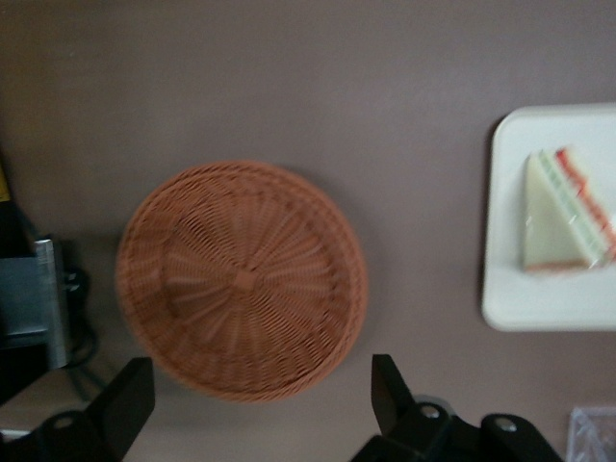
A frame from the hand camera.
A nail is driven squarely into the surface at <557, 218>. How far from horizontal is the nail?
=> 5 deg
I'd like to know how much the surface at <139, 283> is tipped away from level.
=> 63 deg
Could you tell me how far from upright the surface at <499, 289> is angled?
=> 89 deg
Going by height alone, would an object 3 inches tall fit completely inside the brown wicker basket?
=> no
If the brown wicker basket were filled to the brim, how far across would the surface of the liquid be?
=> 11 inches
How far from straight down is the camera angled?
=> 12 deg
